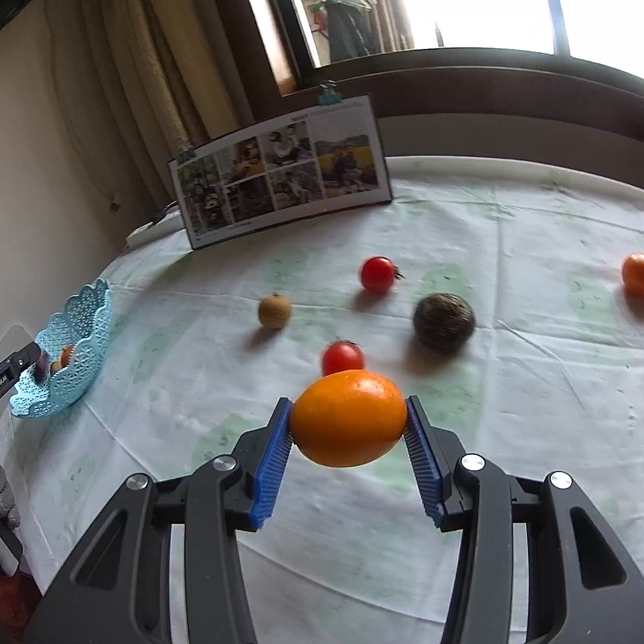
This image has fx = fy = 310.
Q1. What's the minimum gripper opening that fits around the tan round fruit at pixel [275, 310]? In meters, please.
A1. 0.027

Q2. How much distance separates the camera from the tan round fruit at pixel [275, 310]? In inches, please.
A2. 8.8

